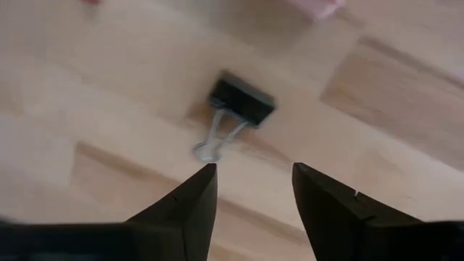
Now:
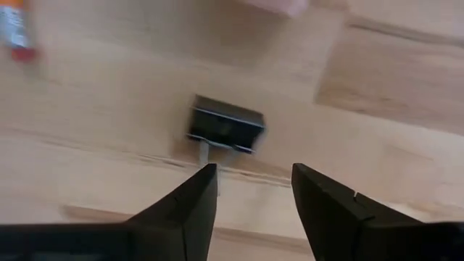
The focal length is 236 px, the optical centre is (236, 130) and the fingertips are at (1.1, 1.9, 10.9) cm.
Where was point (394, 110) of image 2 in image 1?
[383, 123]
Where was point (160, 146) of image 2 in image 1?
[181, 106]
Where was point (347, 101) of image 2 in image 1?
[346, 104]
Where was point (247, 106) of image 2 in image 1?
[264, 88]
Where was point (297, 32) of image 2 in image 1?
[318, 36]
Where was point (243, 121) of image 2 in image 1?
[258, 99]
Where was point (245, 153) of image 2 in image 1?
[251, 128]
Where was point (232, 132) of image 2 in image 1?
[246, 107]
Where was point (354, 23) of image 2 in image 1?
[366, 40]
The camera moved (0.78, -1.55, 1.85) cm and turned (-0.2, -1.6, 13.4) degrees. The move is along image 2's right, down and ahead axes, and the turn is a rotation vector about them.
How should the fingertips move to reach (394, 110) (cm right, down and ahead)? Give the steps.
Same point in image 1: (383, 123)
Lens distortion: small
Corrected for the turn = (383, 123) rotated by (0.2, 1.6, -13.4) degrees = (386, 87)
Disparity in y = 87 - 110 = -23 px
Pixels from centre = 87 - 130 = -43 px
Depth = (focal length · move down - pixels from centre · move ahead) / disparity = (236 · (-1.55) - (-43) · 1.85) / (-23) = (-365.8 - (-79.55)) / (-23) = -286.25 / (-23) = 12.4 cm
Right of the camera = (x - centre x) · depth / focal length = (394 - 236) · 12.4 / 236 = 8.3 cm
Down from the camera = (y - centre y) · depth / focal length = (110 - 130) · 12.4 / 236 = -1.1 cm
Offset = (right, down, depth) - fingertips = (8.3, -1.1, 12.4) - (1.1, 1.9, 10.9) = (7.2, -3.0, 1.5) cm
Between the fingers? no
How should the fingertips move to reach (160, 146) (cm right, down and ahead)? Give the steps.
Same point in image 1: (181, 106)
Lens distortion: small
Corrected for the turn = (181, 106) rotated by (0.2, 1.6, -13.4) degrees = (184, 118)
Disparity in y = 118 - 146 = -28 px
Pixels from centre = 118 - 130 = -12 px
Depth = (focal length · move down - pixels from centre · move ahead) / disparity = (236 · (-1.55) - (-12) · 1.85) / (-28) = (-365.8 - (-22.2)) / (-28) = -343.6 / (-28) = 12.3 cm
Right of the camera = (x - centre x) · depth / focal length = (160 - 236) · 12.3 / 236 = -4.0 cm
Down from the camera = (y - centre y) · depth / focal length = (146 - 130) · 12.3 / 236 = 0.8 cm
Offset = (right, down, depth) - fingertips = (-4.0, 0.8, 12.3) - (1.1, 1.9, 10.9) = (-5.1, -1.1, 1.4) cm
Between the fingers? no
